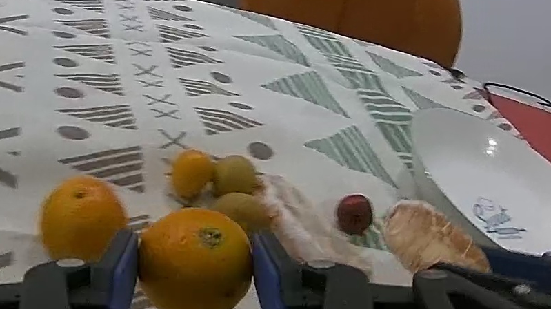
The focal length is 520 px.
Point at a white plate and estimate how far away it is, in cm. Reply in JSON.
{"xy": [472, 171], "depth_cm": 40.3}
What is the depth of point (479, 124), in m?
0.423
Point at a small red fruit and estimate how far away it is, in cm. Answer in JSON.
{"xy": [354, 211], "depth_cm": 29.7}
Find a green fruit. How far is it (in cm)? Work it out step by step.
Location: (235, 174)
Edges: (214, 177), (256, 173)
Size in pixels = √((256 − 214)² + (177 − 173)²) = 42 px
True size ≈ 2.5 cm
Distance = focal length × true size / size in pixels = 520 × 2.5 / 42 = 31.0 cm
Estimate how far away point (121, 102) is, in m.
0.344
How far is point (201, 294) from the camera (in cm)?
13.0
